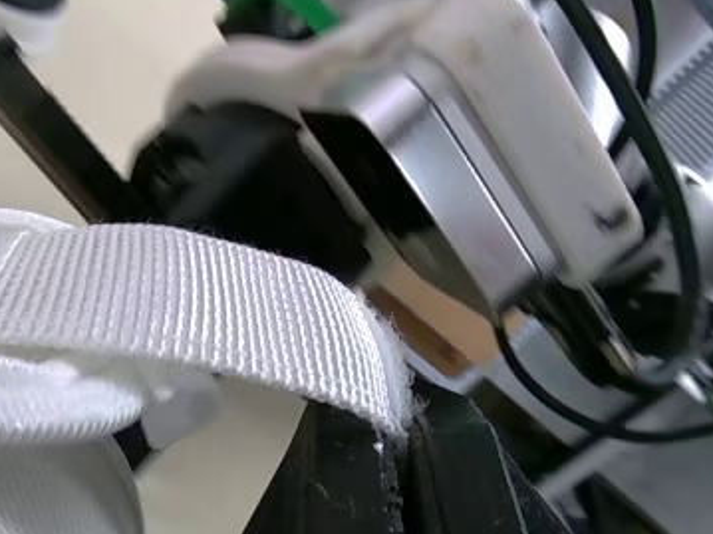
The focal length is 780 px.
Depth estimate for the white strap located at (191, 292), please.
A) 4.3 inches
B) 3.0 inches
B
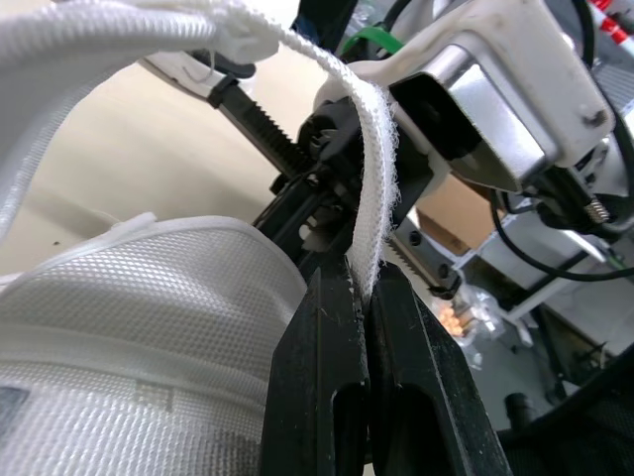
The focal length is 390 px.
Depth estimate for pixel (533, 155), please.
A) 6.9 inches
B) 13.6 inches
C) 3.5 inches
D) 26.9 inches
C
